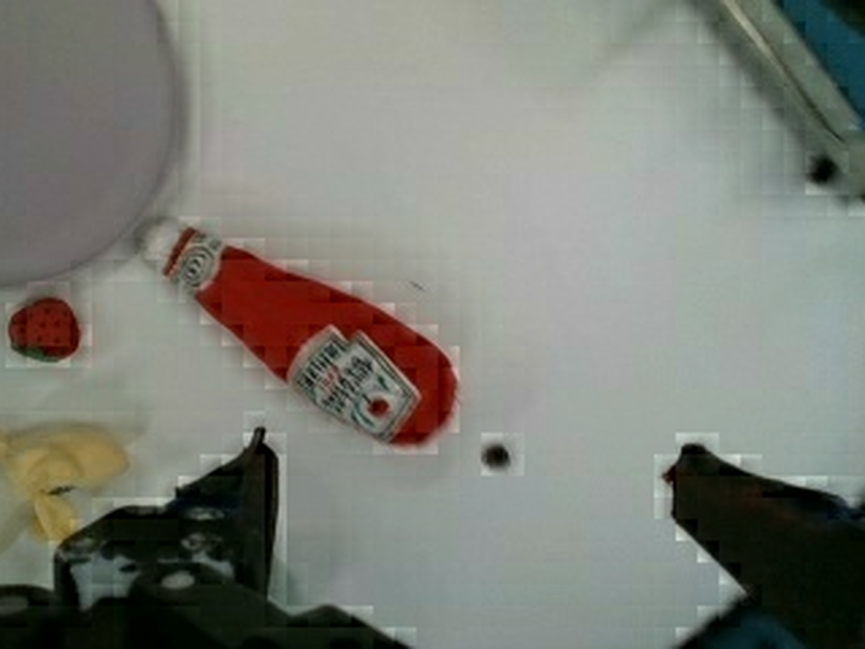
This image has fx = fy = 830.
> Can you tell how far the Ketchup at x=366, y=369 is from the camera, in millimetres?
about 520 millimetres
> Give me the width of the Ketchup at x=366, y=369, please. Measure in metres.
about 0.064 metres
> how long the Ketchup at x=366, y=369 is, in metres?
about 0.225 metres
